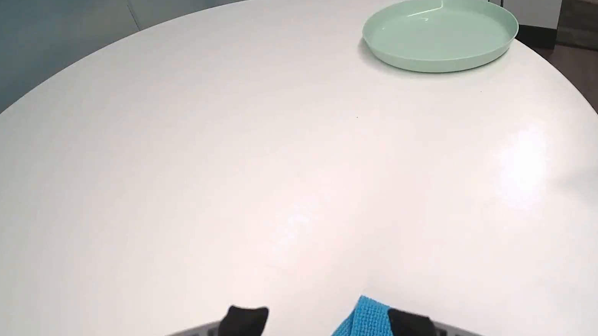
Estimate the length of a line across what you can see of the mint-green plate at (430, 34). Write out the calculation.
Real span ≈ 18.3 cm
Edge pixels: (363, 38), (517, 29)
Span in pixels = √((517 - 363)² + (38 - 29)²) = 154 px
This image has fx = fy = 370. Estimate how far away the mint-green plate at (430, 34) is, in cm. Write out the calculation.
Depth = focal length · real span / span in pixels = 370 · 18.3 / 154 = 44.0 cm
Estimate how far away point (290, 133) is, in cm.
36.8
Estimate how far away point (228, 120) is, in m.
0.402
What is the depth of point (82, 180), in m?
0.380
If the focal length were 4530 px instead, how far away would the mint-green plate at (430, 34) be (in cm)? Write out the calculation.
Depth = focal length · real span / span in pixels = 4530 · 18.3 / 154 = 538.3 cm
